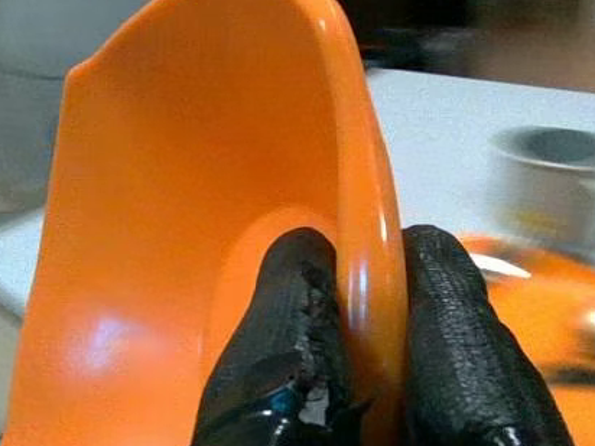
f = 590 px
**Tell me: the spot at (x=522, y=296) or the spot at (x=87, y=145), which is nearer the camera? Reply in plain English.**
Of the spot at (x=522, y=296) and the spot at (x=87, y=145), the shallower in depth is the spot at (x=87, y=145).

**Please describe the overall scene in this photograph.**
Two dark gripper fingers hold the rim of a glossy, curved orange object in the foreground. Behind it is a white surface bearing a blurred, pale mug-like vessel and another orange item. The far background is dark and indistinct.

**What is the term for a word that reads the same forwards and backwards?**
Such a word is called a palindrome.

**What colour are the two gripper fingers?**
The two gripper fingers are black.

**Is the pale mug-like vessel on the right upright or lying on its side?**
Upright.

